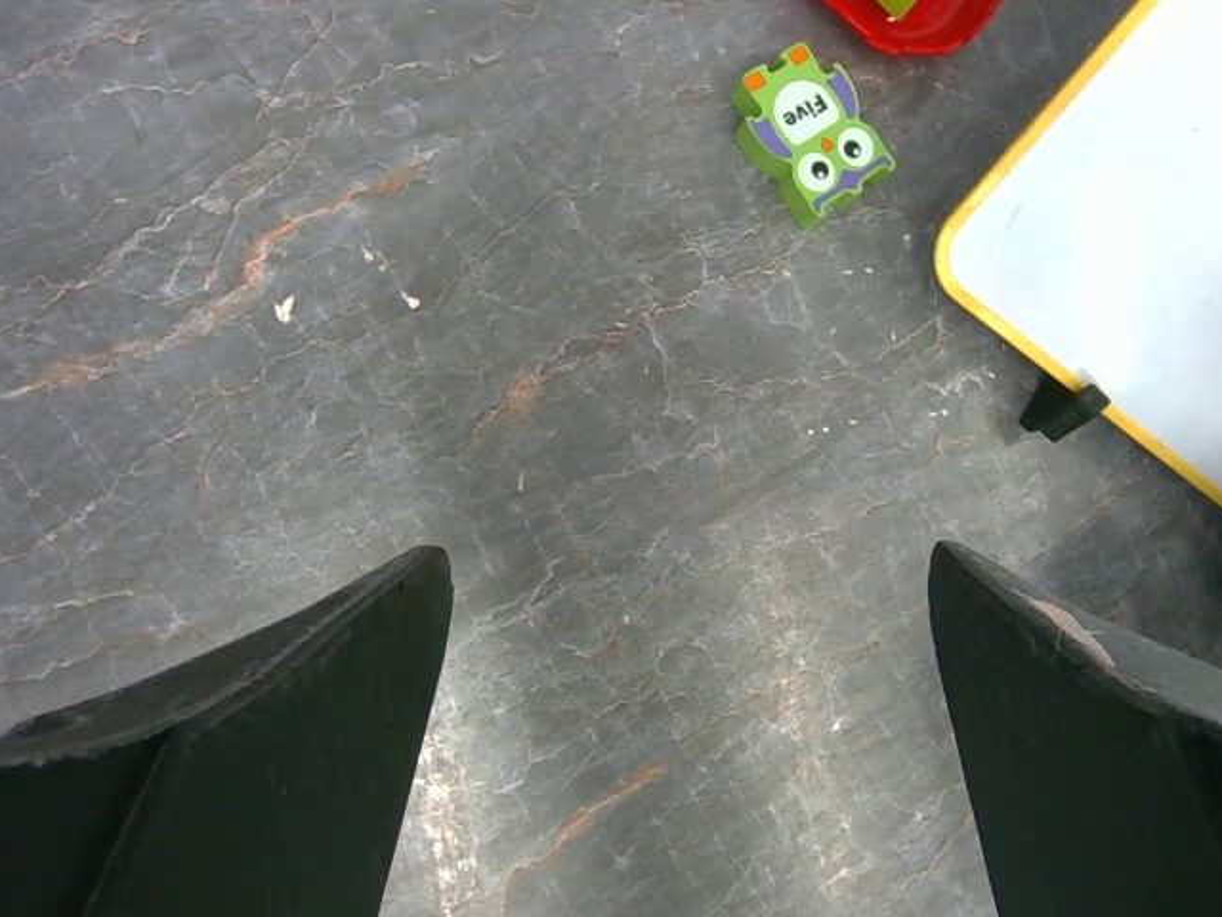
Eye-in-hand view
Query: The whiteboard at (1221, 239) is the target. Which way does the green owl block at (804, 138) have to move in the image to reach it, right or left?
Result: Right.
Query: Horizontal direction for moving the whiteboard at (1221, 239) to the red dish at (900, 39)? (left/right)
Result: Left.
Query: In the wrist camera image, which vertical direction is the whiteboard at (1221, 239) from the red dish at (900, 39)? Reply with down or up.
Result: Down.
